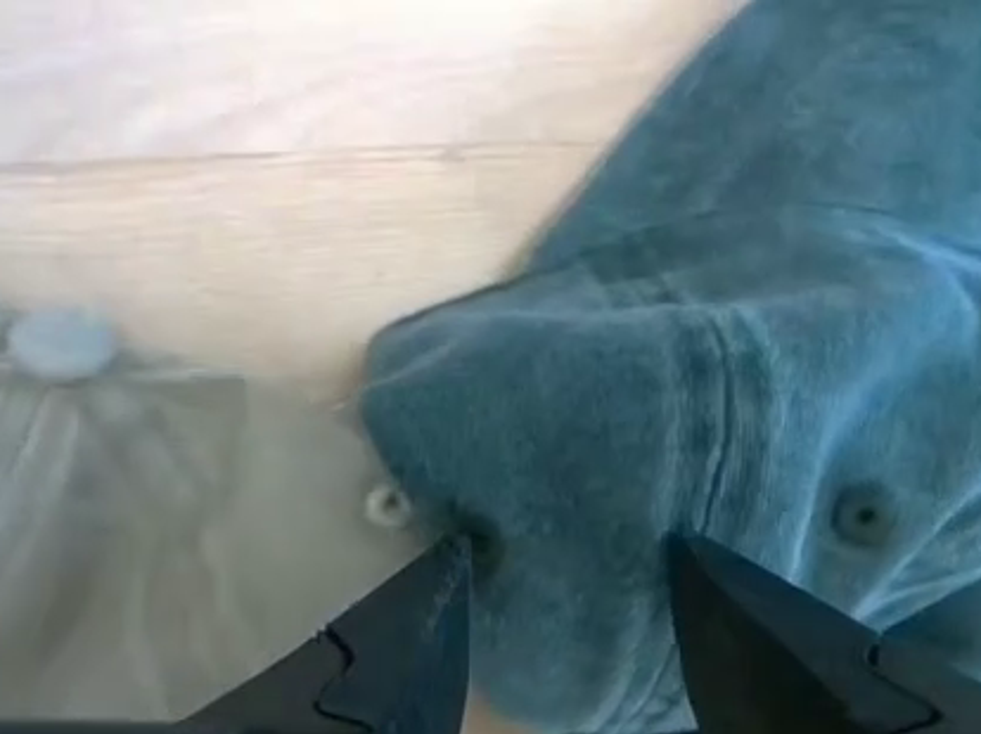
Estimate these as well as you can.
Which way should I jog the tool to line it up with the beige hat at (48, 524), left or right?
Left.
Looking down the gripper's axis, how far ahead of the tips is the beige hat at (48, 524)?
2.5 cm.
